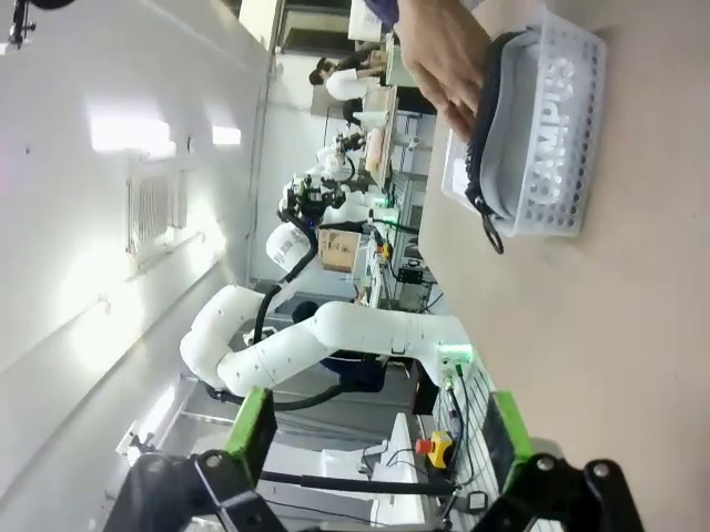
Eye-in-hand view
What's the distance to the basket at (567, 133) from the camera position? Report lengths in m. Round it.

roughly 0.3 meters

Give the depth of the pouch at (505, 155) relative to the camera. Report lengths in m. Round it.

roughly 0.4 meters

Between pixel (165, 395) and pixel (47, 382), which is further from where the shot was taken?

pixel (165, 395)

Range to pixel (284, 44)? Report lengths in m. Round it.

roughly 4.5 meters

Nearer to camera: pixel (257, 88), or pixel (38, 468)?

pixel (38, 468)

Would you say pixel (636, 147) or pixel (101, 73) is farther from the camera?

pixel (101, 73)

